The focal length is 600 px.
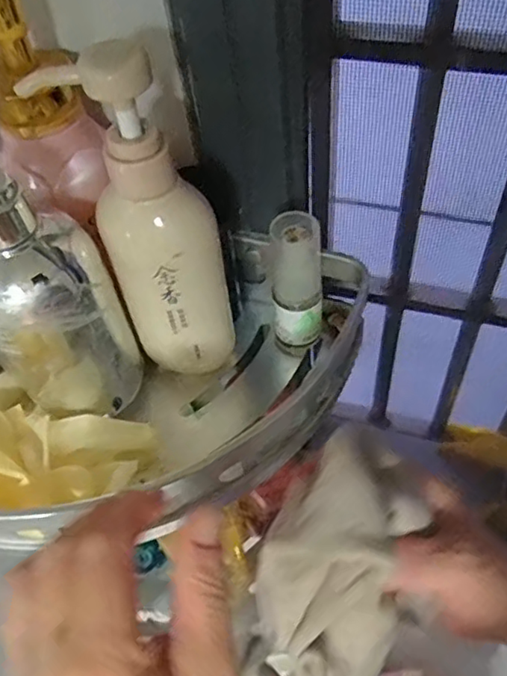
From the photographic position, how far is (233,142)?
339 mm

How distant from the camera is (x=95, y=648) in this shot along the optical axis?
20.2 centimetres

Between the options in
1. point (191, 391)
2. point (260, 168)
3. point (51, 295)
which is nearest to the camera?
point (51, 295)

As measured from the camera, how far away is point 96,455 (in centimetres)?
33.5

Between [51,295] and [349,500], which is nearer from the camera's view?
[349,500]

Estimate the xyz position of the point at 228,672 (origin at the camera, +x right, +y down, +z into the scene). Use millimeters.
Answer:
(-9, 119, 217)

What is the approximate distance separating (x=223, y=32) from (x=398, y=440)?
2.834 feet

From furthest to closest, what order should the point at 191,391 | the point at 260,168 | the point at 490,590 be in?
the point at 191,391
the point at 260,168
the point at 490,590

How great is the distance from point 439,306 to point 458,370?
0.265 meters

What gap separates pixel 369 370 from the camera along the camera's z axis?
101.9cm

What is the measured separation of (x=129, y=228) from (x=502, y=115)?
1.511ft

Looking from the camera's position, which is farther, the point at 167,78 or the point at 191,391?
the point at 191,391

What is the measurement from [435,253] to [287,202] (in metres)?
0.435

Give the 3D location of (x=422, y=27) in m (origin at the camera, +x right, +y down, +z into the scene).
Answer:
(0.152, -0.281, 0.527)

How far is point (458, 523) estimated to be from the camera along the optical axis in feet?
0.934

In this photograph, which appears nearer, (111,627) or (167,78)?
(111,627)

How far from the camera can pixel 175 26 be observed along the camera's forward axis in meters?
0.291

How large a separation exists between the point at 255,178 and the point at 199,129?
44 millimetres

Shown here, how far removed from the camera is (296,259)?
344 millimetres

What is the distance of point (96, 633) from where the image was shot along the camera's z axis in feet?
0.673

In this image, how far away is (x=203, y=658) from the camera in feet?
0.702

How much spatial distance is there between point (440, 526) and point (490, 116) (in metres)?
0.474

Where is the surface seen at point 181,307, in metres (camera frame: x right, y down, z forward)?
(-0.039, -0.017, 0.332)
